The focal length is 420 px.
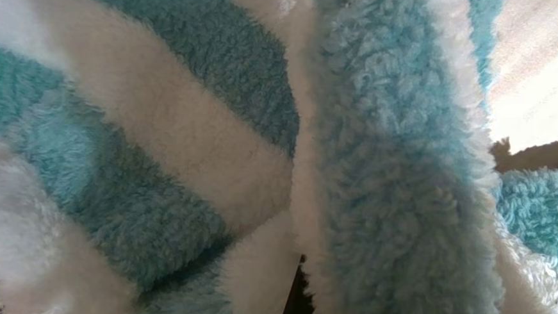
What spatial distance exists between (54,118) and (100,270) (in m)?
0.048

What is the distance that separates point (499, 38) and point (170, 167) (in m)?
0.126

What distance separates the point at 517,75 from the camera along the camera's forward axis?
150mm

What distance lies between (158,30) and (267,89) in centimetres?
4.0

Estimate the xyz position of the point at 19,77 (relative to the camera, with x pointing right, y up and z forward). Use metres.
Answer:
(-0.077, 0.024, 0.136)

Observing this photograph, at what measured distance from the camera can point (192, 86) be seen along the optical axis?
0.137 metres

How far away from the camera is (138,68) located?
0.138 meters

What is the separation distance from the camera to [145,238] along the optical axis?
123 millimetres

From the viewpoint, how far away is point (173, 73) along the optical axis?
0.138m

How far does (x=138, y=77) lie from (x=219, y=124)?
29 mm

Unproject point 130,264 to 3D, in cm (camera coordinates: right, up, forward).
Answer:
(-4.1, -3.0, 12.1)

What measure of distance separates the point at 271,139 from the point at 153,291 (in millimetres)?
56

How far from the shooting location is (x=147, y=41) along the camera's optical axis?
139mm

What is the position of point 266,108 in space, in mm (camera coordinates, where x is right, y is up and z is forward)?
(-3, 15, 132)

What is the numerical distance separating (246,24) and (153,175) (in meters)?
0.055

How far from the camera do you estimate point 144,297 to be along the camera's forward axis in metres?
0.120

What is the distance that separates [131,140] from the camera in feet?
0.444

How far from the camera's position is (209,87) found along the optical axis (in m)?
0.136
